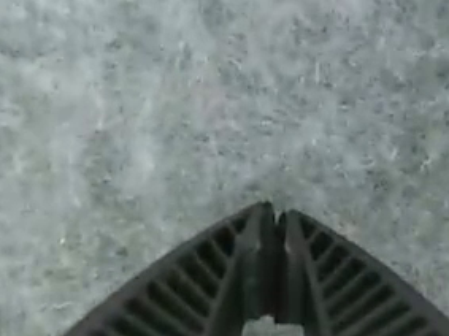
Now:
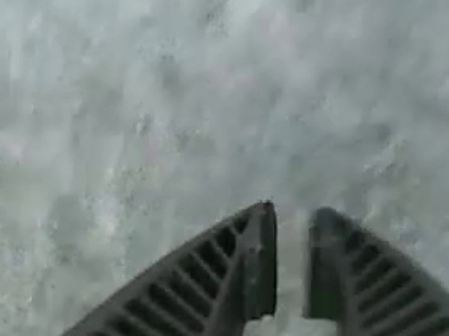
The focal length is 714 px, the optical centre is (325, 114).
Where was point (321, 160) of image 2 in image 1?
[373, 102]
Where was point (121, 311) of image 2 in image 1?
on the gripper
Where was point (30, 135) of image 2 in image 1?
[62, 66]
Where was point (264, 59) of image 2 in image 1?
out of view
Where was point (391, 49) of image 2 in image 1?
out of view
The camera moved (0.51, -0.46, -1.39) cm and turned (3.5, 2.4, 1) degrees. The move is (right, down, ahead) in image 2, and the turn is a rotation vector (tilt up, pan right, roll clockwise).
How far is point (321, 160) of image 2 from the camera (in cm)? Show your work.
Match in image 1: (373, 102)
Lens distortion: small
Corrected for the turn = (373, 102) rotated by (-3.5, -2.4, -1) degrees = (343, 145)
Disparity in x = 343 − 321 = 22 px
Pixels from centre = 343 − 325 = 18 px
Depth = (focal length × move right − pixels from centre × move ahead) / disparity = (714 × 0.51 − 18 × (-1.39)) / 22 = (364.14 − (-25.02)) / 22 = 389.16 / 22 = 17.7 cm
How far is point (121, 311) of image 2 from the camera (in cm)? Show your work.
Match in image 1: it moves with the camera, so can't triangulate
Depth by eye ≈ 9.8 cm
